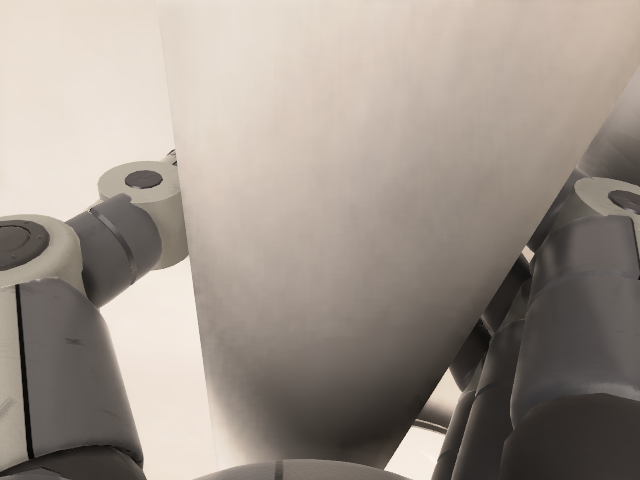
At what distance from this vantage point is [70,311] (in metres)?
0.084

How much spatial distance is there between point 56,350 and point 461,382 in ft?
0.373

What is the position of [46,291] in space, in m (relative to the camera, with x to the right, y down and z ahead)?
(-0.056, 0.011, 0.085)

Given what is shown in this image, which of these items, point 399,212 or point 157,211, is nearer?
point 399,212

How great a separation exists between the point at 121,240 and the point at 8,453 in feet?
0.196

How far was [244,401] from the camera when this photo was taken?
0.096 meters

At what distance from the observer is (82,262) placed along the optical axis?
0.331ft

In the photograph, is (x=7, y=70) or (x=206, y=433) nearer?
(x=7, y=70)

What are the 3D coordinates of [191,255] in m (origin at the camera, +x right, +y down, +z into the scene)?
(-0.031, 0.004, 0.099)

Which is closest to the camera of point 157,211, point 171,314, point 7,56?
point 157,211

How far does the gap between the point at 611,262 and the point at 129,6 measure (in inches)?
8.44

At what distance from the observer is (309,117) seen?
0.042 m

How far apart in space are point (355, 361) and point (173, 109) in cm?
5.4

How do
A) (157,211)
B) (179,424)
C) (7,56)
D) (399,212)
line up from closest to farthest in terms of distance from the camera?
(399,212)
(157,211)
(7,56)
(179,424)

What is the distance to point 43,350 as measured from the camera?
73 mm

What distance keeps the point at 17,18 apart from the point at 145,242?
0.531ft

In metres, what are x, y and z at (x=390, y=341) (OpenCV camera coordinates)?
(0.010, 0.015, 0.060)

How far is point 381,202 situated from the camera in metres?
0.044

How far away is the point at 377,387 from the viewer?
0.070 meters

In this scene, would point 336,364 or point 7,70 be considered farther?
point 7,70

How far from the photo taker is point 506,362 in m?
0.092

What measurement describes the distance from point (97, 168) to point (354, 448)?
224 millimetres

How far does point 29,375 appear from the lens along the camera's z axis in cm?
6.9
